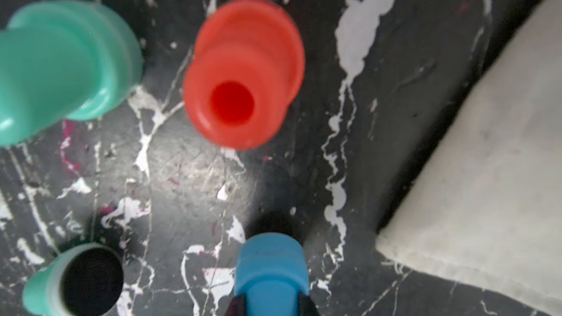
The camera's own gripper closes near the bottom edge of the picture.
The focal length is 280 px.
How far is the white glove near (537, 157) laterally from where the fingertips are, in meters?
right by 0.079
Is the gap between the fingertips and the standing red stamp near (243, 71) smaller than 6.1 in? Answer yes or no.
yes
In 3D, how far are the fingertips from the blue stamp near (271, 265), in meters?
0.016
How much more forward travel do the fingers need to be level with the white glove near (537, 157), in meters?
0.013
